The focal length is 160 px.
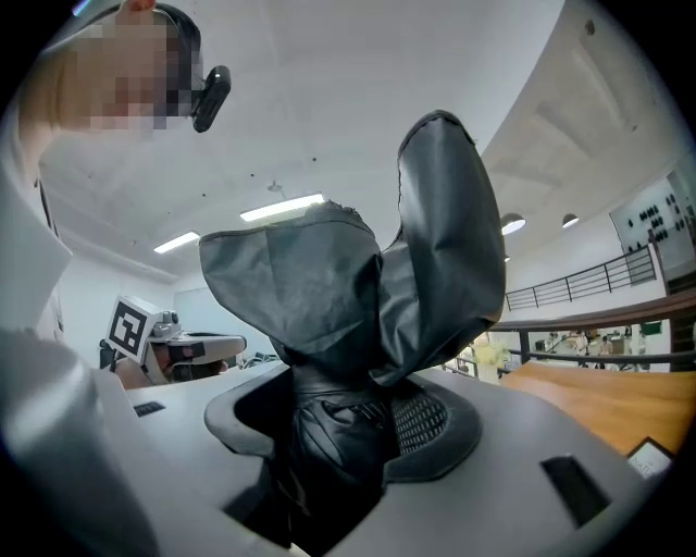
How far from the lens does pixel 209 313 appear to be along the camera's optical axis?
8.853 feet

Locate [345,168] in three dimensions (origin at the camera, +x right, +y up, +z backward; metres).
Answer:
(-0.037, 1.771, -2.374)

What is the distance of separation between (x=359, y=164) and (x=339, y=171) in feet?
1.100

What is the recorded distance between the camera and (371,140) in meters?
1.977

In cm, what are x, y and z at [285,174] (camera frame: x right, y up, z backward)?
(-97.7, 162.2, -225.5)

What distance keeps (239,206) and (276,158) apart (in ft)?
3.926

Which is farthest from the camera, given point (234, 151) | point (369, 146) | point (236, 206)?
point (236, 206)

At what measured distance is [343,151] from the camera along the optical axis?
2.097 metres

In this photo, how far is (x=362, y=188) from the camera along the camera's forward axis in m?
2.852

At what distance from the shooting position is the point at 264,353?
260.2 centimetres

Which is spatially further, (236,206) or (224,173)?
(236,206)

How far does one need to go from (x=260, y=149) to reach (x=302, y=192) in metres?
1.024

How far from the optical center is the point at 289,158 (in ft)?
6.630

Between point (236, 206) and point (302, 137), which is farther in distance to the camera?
point (236, 206)

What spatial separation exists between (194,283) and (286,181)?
294.6 centimetres

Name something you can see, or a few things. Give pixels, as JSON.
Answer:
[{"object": "cloth", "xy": [348, 317]}]

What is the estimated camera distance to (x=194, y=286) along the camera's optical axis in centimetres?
280.9

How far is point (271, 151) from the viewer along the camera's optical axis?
6.050 ft
